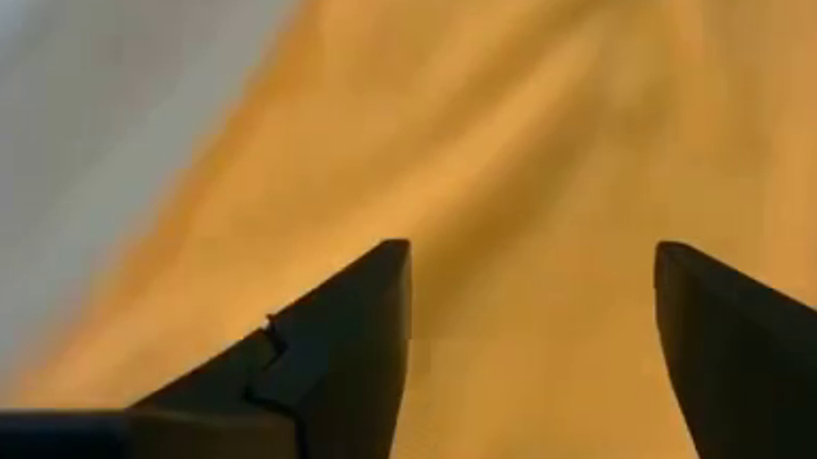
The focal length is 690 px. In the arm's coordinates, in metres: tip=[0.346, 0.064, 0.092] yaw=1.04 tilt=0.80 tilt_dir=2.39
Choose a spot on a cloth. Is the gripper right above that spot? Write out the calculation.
Cloth: at (557, 90)
Going straight down, the gripper lands at: (442, 349)
Error right in the image: about 0.035 m
Error up in the image: about 0.080 m
Image right, in the arm's axes = (cos(yaw), sin(yaw)) = (cos(1.04), sin(1.04)) = (0.506, 0.862)
Image up, in the arm's axes = (-sin(yaw), cos(yaw)) = (-0.862, 0.506)
Move = error right * image right + error up * image up = 0.035 * (0.506, 0.862) + 0.080 * (-0.862, 0.506) = (-0.051, 0.071) m
Goal = tip + move = (0.346, 0.064) + (-0.051, 0.071) = (0.295, 0.135) m
Distance to move = sqrt((-0.051)^2 + 0.071^2) = 0.087 m
Lined up (within 0.02 m)? 0.087 >= 0.02, so no
